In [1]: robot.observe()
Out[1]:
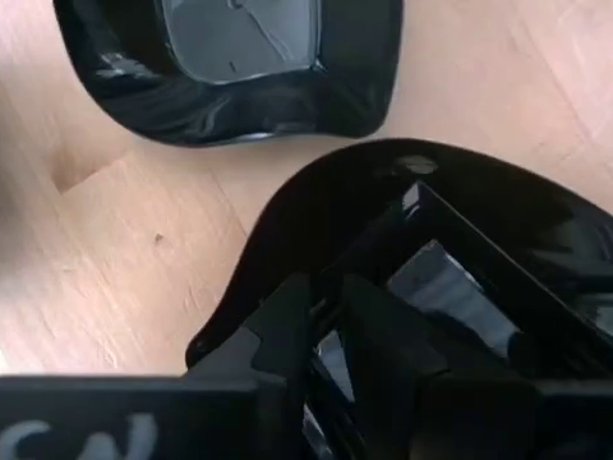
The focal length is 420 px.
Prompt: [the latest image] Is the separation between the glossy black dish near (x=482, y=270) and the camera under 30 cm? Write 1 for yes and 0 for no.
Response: 1

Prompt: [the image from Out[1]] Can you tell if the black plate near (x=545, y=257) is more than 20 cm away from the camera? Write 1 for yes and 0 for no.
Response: 0

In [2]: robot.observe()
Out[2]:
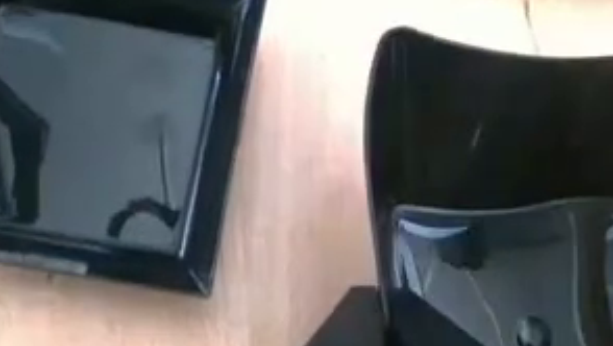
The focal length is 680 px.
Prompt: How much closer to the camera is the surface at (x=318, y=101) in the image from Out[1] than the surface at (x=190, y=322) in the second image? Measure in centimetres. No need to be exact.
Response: 2 cm

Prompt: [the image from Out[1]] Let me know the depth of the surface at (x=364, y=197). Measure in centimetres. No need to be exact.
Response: 11 cm

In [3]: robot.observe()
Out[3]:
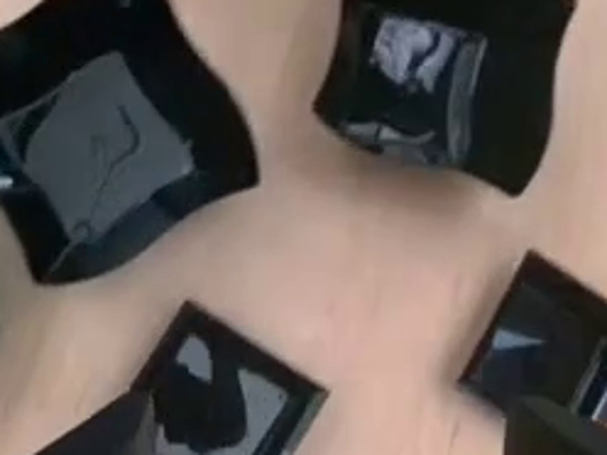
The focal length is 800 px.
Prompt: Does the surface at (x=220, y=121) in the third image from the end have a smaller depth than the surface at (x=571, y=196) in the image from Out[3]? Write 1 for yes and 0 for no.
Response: 1

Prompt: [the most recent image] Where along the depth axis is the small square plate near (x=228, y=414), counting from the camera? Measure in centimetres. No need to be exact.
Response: 29 cm

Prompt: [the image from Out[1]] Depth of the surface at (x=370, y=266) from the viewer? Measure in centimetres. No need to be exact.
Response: 11 cm

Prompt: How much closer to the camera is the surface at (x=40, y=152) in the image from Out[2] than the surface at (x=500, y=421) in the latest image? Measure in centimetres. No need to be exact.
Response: 19 cm

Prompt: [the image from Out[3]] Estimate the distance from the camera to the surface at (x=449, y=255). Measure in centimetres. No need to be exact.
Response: 33 cm

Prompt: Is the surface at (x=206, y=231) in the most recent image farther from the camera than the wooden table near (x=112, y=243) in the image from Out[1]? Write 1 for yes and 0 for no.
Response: 1

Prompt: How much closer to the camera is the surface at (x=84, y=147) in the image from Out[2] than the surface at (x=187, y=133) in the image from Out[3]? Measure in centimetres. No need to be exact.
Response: 17 cm

